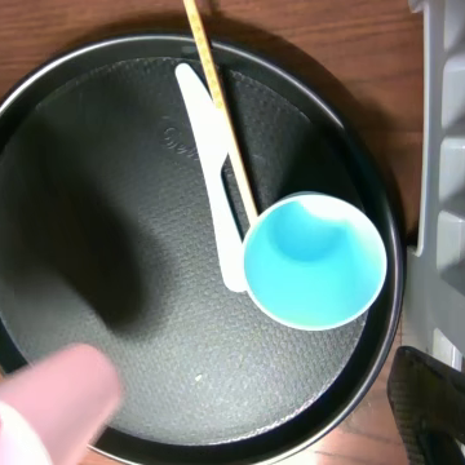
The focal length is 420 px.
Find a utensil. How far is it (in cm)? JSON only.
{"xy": [203, 115], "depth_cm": 29.9}
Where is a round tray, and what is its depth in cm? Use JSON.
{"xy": [85, 252], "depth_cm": 35.7}
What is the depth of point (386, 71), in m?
0.274
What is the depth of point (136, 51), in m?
0.300
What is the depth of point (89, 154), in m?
0.336
